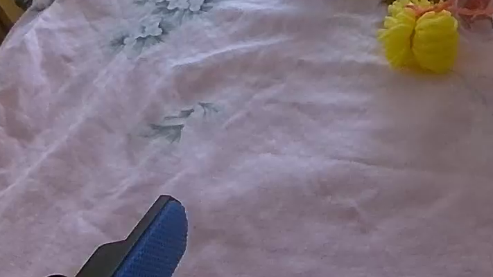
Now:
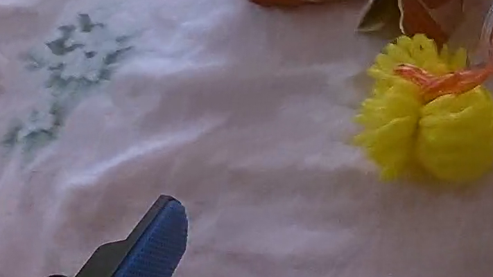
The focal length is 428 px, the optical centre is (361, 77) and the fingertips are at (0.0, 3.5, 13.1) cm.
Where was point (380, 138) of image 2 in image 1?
[392, 35]
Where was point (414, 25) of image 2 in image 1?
out of view
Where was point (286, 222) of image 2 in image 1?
[330, 88]
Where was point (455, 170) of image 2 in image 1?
[433, 56]
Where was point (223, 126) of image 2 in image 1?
[293, 39]
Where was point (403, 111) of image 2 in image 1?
[405, 21]
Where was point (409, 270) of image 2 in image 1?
[402, 117]
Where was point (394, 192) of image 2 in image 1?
[397, 77]
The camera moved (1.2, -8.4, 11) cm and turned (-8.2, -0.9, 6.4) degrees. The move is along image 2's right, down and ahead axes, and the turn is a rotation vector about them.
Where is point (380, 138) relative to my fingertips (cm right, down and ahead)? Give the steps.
In image 1: (392, 35)
Lens distortion: small
Without the rotation = (392, 35) rotated by (8.2, 0.9, -6.4) degrees = (391, -32)
Parallax in y = -32 - 138 = -170 px
Pixels from centre = -32 - 77 = -109 px
Depth = (focal length * move down - pixels from centre * move ahead) / parallax = (428 * (-8.4) - (-109) * 11) / (-170) = (-3595.2 - (-1199)) / (-170) = -2396.2 / (-170) = 14.1 cm
Right of the camera = (x - centre x) * depth / focal length = (380 - 361) * 14.1 / 428 = 0.6 cm
Down from the camera = (y - centre y) * depth / focal length = (138 - 77) * 14.1 / 428 = 2.0 cm
From the fingertips = (right, down, depth) - fingertips = (0.6, 2.0, 14.1) - (0.0, 3.5, 13.1) = (0.6, -1.5, 1.0) cm
If I closed now, would that point be between the fingertips? maybe
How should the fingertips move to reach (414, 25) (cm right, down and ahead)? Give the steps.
In image 1: out of view, so can't triangulate
Depth ≈ 18.0 cm
Right of the camera = (x - centre x) * depth / focal length = (414 - 361) * 18.0 / 428 = 2.2 cm
Down from the camera = (y - centre y) * depth / focal length = (25 - 77) * 18.0 / 428 = -2.2 cm
From the fingertips = (right, down, depth) - fingertips = (2.2, -2.2, 18.0) - (0.0, 3.5, 13.1) = (2.2, -5.7, 4.9) cm
If I closed now, would that point be between the fingertips? no
